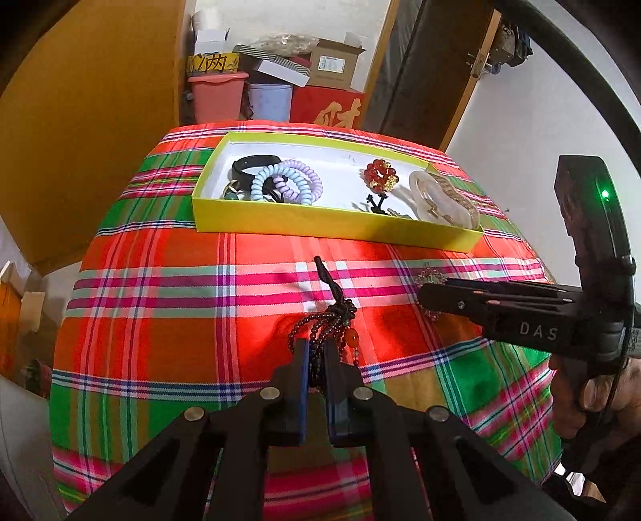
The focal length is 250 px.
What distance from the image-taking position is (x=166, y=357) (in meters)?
0.12

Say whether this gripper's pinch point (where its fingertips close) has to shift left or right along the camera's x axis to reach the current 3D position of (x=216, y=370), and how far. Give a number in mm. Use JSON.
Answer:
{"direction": "left", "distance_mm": 58}

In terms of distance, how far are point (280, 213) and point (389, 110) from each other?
1915 mm

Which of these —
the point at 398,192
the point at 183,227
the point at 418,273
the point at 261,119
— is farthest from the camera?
the point at 261,119

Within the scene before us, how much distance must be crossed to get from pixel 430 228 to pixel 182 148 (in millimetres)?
331

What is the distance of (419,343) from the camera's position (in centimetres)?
16.0

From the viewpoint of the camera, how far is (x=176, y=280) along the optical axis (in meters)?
0.15

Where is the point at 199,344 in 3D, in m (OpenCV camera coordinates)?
(-0.071, 0.038, 0.132)

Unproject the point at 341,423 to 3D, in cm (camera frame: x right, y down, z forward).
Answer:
(0.7, 4.6, 6.9)

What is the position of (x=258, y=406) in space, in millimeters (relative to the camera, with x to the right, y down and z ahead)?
(-19, 41, 71)

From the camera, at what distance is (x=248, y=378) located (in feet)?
0.42

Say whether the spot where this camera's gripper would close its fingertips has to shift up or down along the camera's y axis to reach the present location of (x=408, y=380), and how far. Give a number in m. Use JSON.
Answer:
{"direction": "down", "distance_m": 0.030}

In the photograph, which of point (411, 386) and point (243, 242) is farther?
point (243, 242)

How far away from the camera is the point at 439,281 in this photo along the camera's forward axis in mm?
201

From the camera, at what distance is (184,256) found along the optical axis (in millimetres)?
166

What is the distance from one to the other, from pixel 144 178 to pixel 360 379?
0.30 metres

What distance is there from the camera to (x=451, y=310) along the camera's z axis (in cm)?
14.5

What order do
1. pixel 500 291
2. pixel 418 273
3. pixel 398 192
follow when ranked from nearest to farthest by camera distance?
pixel 500 291 < pixel 418 273 < pixel 398 192

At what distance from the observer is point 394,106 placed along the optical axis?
4.874 feet

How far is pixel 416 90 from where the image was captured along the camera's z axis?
4.549 feet

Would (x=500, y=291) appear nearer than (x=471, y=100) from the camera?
Yes

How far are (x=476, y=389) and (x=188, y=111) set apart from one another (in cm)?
96.3

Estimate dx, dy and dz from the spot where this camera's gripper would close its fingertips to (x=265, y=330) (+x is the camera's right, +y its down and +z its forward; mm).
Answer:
(-32, -4, 16)

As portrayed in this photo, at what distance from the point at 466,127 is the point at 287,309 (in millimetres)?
2152

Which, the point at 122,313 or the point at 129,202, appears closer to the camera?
the point at 122,313

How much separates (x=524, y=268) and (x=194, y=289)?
390 millimetres

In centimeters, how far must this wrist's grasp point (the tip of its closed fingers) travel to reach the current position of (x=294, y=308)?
3.7
